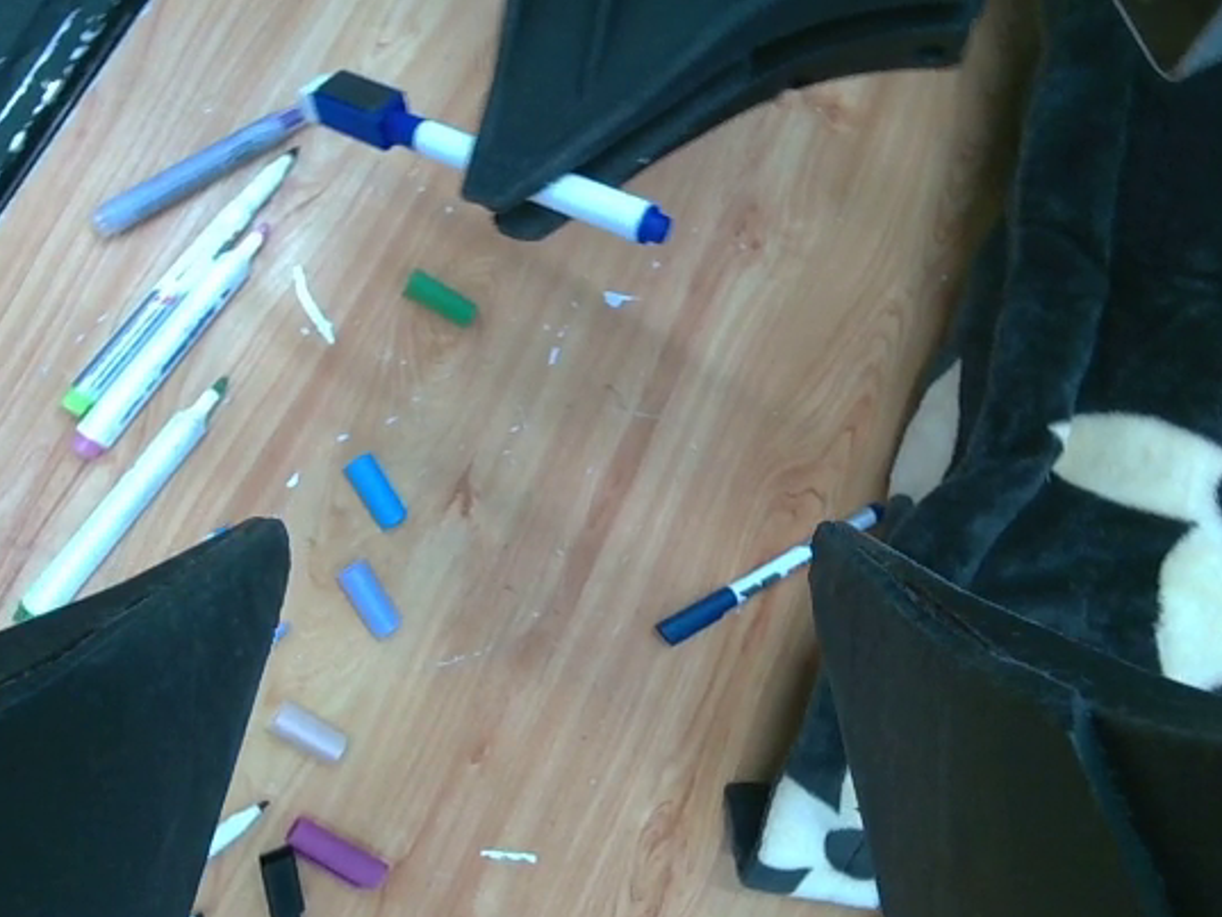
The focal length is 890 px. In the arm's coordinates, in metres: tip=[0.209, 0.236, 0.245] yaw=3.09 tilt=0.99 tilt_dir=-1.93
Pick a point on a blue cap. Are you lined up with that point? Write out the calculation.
Blue cap: at (365, 472)
Where the gripper would land if it went straight down: (322, 504)
Gap right in the image ≈ 0.014 m
Gap up in the image ≈ 0.014 m
Image right, in the arm's axes = (cos(yaw), sin(yaw)) = (cos(3.09), sin(3.09)) = (-0.999, 0.052)
Image up, in the arm's axes = (-sin(yaw), cos(yaw)) = (-0.052, -0.999)
Move = gap right * image right + gap up * image up = 0.014 * (-0.999, 0.052) + 0.014 * (-0.052, -0.999) = (-0.015, -0.013) m
New position = tip + move = (0.209, 0.236) + (-0.015, -0.013) = (0.194, 0.223) m
Length of the move = sqrt((-0.015)^2 + (-0.013)^2) = 0.01985 m
Lined up (within 0.02 m)? 0.01985 < 0.02, so yes
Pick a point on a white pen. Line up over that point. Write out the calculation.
White pen: at (228, 271)
Where the gripper would land if it went straight down: (322, 504)
Gap right in the image ≈ -0.039 m
Gap up in the image ≈ 0.090 m
Image right, in the arm's axes = (cos(yaw), sin(yaw)) = (cos(3.09), sin(3.09)) = (-0.999, 0.052)
Image up, in the arm's axes = (-sin(yaw), cos(yaw)) = (-0.052, -0.999)
Move = gap right * image right + gap up * image up = -0.039 * (-0.999, 0.052) + 0.090 * (-0.052, -0.999) = (0.034, -0.092) m
New position = tip + move = (0.209, 0.236) + (0.034, -0.092) = (0.243, 0.144) m
Length of the move = sqrt(0.034^2 + (-0.092)^2) = 0.098 m
Lined up before moving (within 0.02 m)? 0.098 >= 0.02, so no
